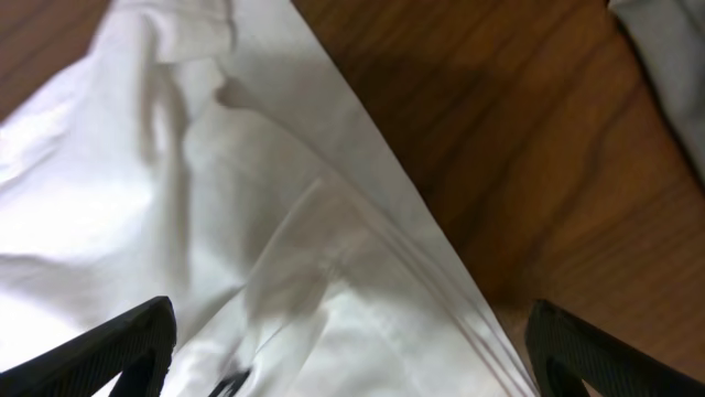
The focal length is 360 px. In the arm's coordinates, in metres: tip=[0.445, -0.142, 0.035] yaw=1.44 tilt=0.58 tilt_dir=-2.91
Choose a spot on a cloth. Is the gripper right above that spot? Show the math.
Cloth: pixel (206, 188)
Where the gripper would land: (374, 299)
Gap right in the picture ≈ -0.073 m
Gap up in the picture ≈ 0.045 m
Picture right, in the arm's axes = (cos(yaw), sin(yaw)) = (cos(1.44), sin(1.44)) = (0.130, 0.991)
Picture up, in the arm's axes = (-sin(yaw), cos(yaw)) = (-0.991, 0.130)
Move = gap right * picture right + gap up * picture up = -0.073 * (0.130, 0.991) + 0.045 * (-0.991, 0.130) = (-0.054, -0.066) m
Goal = tip + move = (0.445, -0.142) + (-0.054, -0.066) = (0.391, -0.208) m
Length of the move = sqrt((-0.054)^2 + (-0.066)^2) = 0.085 m
Lined up (within 0.02 m)? 0.085 >= 0.02, so no
